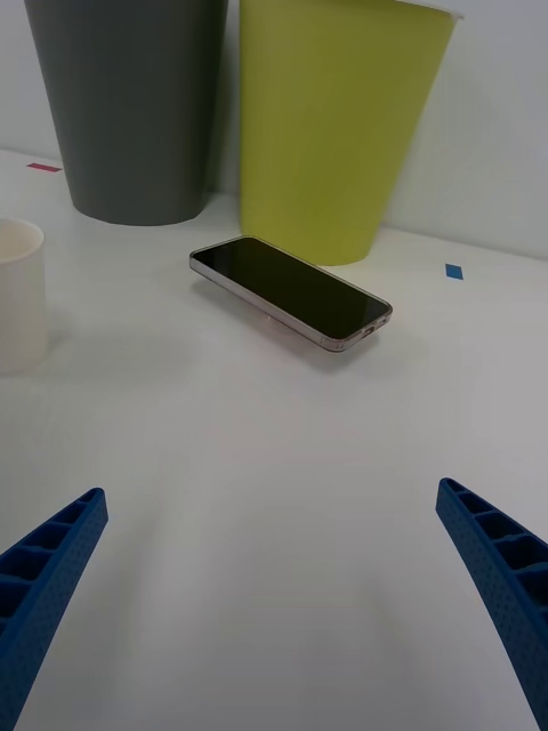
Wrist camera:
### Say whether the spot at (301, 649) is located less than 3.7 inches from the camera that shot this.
No

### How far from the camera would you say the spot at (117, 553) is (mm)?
About 209 millimeters

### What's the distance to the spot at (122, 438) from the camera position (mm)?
About 263 millimeters

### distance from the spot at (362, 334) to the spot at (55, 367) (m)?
About 0.214 meters

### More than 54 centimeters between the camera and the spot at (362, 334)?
No

